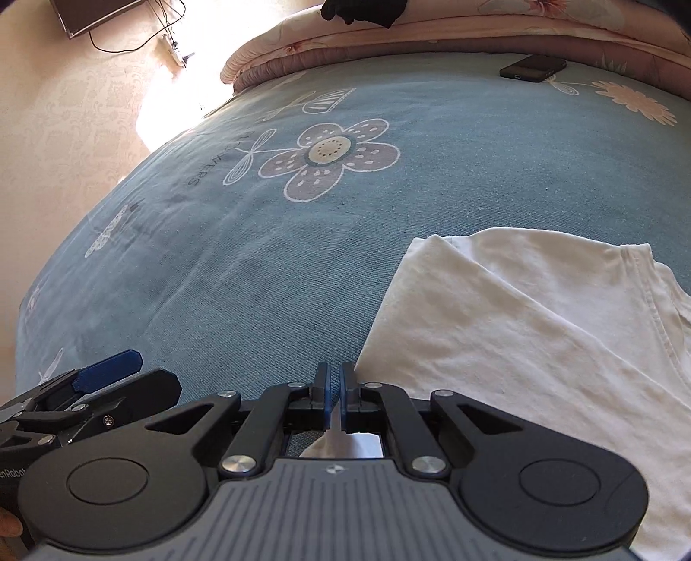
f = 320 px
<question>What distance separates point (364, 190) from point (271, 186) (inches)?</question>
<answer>4.7 inches</answer>
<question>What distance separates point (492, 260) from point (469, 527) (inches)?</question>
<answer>6.4 inches</answer>
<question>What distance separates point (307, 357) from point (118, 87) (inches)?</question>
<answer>61.5 inches</answer>
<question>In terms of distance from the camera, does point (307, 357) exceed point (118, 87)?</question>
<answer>no</answer>
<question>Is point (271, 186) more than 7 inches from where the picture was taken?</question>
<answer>yes</answer>
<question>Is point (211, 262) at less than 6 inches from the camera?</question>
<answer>no</answer>
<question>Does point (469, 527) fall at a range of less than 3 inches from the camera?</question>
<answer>yes</answer>
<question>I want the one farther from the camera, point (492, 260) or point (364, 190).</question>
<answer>point (364, 190)</answer>
